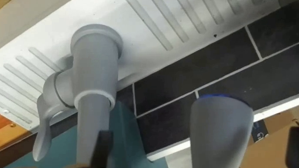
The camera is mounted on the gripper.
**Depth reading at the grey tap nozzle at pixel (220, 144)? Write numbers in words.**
one hundred eighty-three millimetres

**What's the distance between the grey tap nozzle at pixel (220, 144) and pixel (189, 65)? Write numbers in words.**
one hundred sixty millimetres

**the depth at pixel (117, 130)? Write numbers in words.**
two hundred eighty millimetres

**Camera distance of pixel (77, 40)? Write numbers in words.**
three hundred fifteen millimetres

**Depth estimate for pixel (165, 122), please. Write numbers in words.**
three hundred four millimetres

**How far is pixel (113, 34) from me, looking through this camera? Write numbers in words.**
three hundred fifteen millimetres

